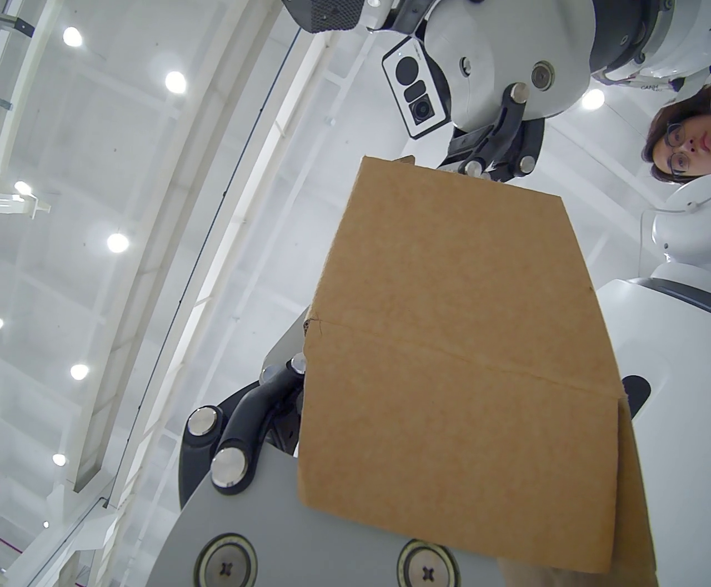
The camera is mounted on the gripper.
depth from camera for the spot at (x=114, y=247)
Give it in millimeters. Around 2937 mm
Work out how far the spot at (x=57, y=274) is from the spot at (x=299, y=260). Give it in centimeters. Around 288.5 cm
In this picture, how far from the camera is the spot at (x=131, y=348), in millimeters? Around 3167 mm
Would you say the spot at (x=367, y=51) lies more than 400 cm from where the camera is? No
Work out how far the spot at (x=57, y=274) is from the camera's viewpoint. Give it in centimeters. Around 309.1 cm
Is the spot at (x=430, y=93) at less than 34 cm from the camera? Yes
